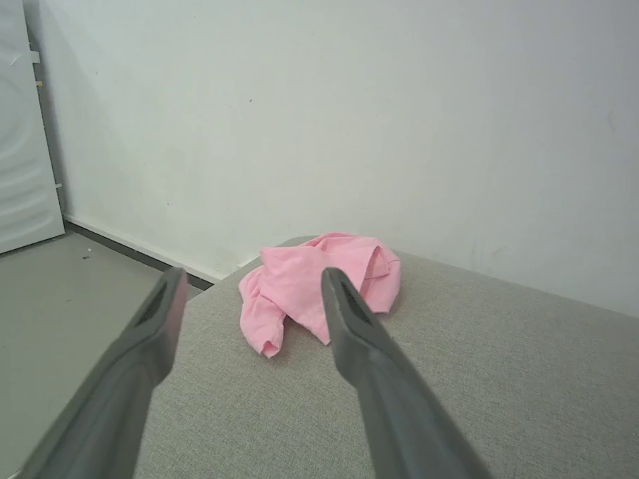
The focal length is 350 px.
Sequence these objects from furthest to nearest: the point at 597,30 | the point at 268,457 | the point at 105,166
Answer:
the point at 105,166 → the point at 597,30 → the point at 268,457

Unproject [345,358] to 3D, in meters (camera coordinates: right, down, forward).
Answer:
(0.005, 0.026, 0.080)

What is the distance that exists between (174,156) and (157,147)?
0.075 meters

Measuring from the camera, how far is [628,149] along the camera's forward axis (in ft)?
1.791

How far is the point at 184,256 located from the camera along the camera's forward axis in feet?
3.582

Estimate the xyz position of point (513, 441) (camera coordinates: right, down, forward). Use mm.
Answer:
(138, 145, 271)

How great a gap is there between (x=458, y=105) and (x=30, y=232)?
56.98 inches

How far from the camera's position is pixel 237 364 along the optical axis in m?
0.320

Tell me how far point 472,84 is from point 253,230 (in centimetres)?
58.1

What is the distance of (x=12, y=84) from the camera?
3.141 feet

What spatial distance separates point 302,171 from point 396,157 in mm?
209

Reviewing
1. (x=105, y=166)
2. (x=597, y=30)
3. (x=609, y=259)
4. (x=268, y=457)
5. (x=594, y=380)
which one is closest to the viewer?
(x=268, y=457)

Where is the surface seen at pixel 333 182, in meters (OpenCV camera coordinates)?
(0.029, -0.123, 0.770)

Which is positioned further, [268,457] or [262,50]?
[262,50]

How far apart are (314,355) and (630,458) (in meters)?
0.235

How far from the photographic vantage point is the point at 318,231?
831 millimetres

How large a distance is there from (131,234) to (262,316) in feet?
3.501

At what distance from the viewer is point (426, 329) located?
0.379 meters

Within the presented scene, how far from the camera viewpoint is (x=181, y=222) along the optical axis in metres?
1.040

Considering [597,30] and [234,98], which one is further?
[234,98]

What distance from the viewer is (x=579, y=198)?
595 millimetres

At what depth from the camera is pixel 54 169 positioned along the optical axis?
1283 millimetres

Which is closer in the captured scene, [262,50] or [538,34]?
[538,34]
